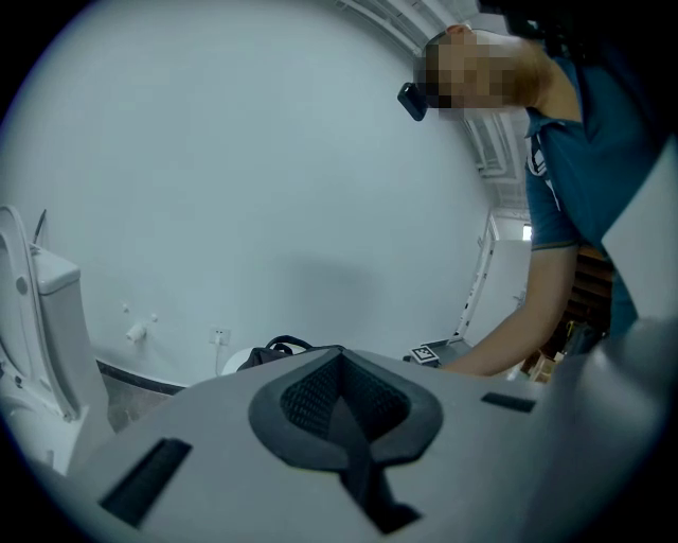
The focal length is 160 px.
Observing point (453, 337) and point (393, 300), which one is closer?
point (393, 300)

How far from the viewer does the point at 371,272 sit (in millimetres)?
823

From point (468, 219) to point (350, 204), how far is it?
1.408m

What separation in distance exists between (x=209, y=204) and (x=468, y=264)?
7.175ft

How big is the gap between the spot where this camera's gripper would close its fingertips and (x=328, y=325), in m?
0.708

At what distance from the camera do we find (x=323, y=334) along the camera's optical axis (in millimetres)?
783

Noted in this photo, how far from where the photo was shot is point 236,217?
49.4cm

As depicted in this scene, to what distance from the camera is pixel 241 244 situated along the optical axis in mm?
523

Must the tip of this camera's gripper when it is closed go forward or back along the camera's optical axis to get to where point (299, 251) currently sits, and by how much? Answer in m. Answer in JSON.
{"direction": "forward", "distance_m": 0.517}

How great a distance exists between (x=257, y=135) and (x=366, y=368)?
727 millimetres

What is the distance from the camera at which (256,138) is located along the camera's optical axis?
0.441m

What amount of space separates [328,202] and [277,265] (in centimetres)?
33.4

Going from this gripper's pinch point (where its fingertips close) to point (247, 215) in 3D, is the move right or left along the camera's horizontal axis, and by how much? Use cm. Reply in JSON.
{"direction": "left", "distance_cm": 32.6}

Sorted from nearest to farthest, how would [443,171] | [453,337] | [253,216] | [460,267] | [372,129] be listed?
[253,216] → [372,129] → [443,171] → [460,267] → [453,337]

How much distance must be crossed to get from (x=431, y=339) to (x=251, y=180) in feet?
6.311

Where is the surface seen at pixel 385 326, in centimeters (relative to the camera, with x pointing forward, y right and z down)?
(99.5, 31.6, 34.8)

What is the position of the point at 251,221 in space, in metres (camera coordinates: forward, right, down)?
(0.519, -0.305, -0.187)

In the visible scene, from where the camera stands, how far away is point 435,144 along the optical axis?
84.5 centimetres

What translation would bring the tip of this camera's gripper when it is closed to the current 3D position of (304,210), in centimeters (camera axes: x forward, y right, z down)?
(48.6, -13.4, -29.9)

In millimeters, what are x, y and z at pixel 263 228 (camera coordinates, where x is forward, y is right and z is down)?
(545, -269, -164)

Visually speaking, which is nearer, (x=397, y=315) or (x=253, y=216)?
(x=253, y=216)

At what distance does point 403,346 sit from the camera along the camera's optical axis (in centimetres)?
118.8

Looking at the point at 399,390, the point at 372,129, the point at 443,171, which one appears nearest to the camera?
the point at 399,390

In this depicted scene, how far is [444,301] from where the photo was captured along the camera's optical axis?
1.363 m

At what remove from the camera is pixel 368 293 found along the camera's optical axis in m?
0.849

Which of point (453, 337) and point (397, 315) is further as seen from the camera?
point (453, 337)

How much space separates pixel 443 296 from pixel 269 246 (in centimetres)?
148.4
